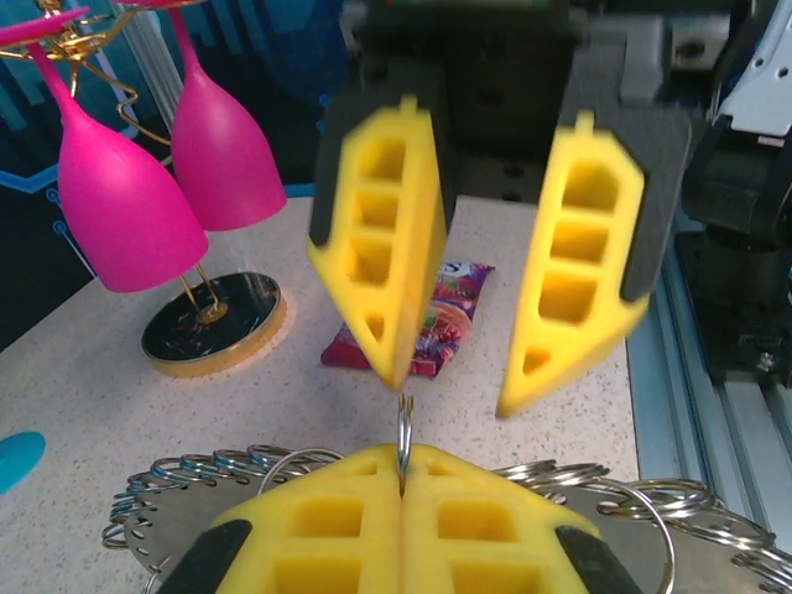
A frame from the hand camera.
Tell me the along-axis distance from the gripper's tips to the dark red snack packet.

14.3 inches

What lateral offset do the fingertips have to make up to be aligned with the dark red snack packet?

right: 2.2 inches

